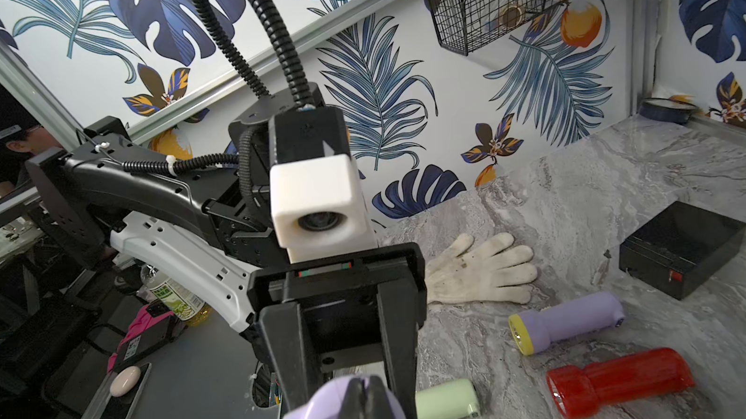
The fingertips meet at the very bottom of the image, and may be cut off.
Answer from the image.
- the white glove at (484, 274) left or right of hand: Right.
- distance from fingertips to the red flashlight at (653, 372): 0.36 metres.
- TCP to the white glove at (484, 274) along tool axis: 0.35 metres.
